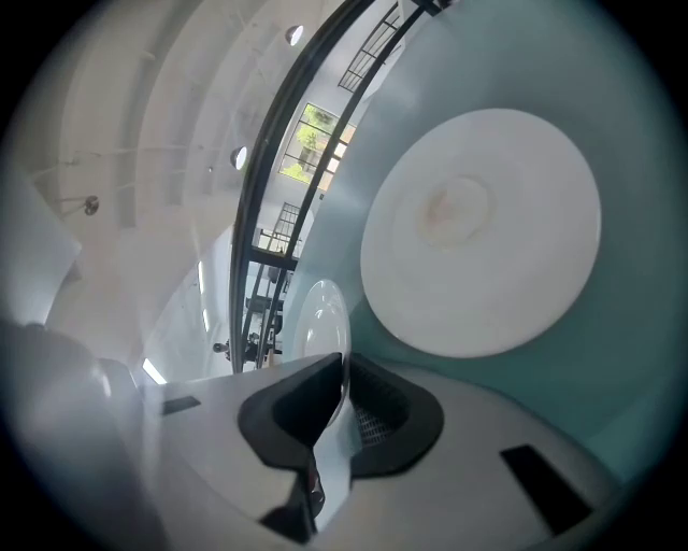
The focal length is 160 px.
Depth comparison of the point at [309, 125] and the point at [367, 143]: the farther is the point at [309, 125].
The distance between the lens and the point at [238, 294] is 73cm.
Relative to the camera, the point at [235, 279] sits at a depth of 67cm.
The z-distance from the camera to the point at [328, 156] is 51cm.
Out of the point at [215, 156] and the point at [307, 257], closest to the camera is the point at [307, 257].
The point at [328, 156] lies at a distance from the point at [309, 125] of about 757cm.
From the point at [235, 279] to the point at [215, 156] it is 545cm.
